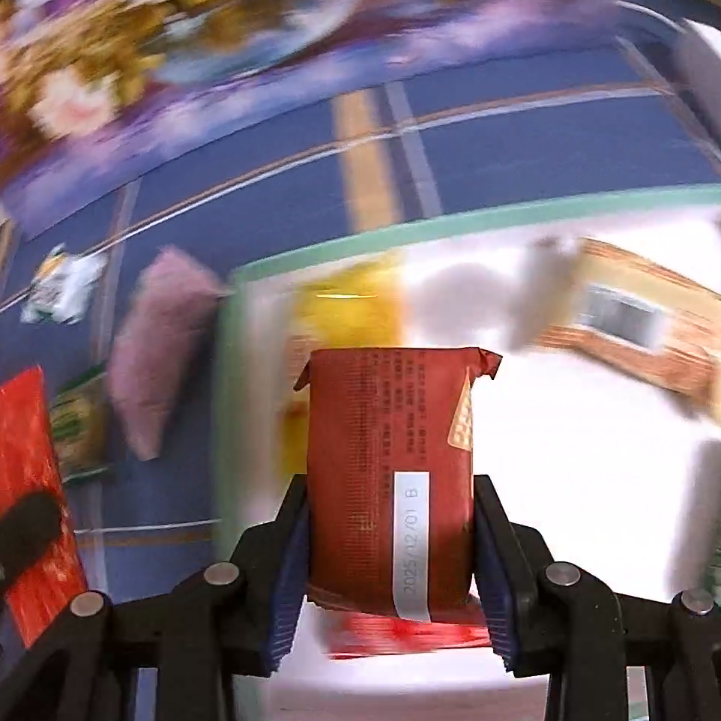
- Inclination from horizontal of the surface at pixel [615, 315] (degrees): 15
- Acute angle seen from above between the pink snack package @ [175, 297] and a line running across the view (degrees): 61
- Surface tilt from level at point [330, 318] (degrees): 14
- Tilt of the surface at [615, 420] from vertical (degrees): 90
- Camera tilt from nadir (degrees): 26
